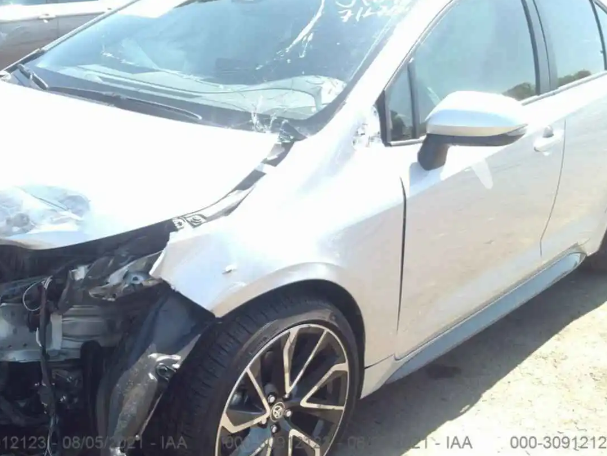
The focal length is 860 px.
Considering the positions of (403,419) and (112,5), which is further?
(112,5)

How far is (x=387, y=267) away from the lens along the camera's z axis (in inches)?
120

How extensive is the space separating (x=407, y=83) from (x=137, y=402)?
1563 mm

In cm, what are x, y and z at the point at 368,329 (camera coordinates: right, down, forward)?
(22, 36, 307)

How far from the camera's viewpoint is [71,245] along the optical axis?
8.00 ft

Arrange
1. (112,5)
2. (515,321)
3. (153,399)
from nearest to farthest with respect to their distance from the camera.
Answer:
(153,399) → (515,321) → (112,5)

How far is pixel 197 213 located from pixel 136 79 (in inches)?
42.1

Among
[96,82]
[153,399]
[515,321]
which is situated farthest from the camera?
[515,321]

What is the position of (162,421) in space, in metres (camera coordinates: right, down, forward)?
(-0.42, 0.58, 2.57)

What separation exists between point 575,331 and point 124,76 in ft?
8.82

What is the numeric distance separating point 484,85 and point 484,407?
1.38 m

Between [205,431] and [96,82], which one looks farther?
[96,82]

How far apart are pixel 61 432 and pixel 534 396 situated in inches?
88.0

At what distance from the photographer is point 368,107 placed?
304cm

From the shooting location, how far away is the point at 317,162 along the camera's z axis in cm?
282

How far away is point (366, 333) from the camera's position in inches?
121

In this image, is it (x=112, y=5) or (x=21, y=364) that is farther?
(x=112, y=5)

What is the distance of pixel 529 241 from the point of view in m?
3.93

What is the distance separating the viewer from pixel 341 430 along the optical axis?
3097 millimetres

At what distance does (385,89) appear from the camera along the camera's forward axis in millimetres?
3104

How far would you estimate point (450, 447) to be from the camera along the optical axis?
354cm

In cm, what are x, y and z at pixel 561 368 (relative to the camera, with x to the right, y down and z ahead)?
(122, 67, 424)

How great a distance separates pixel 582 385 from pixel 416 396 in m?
0.80
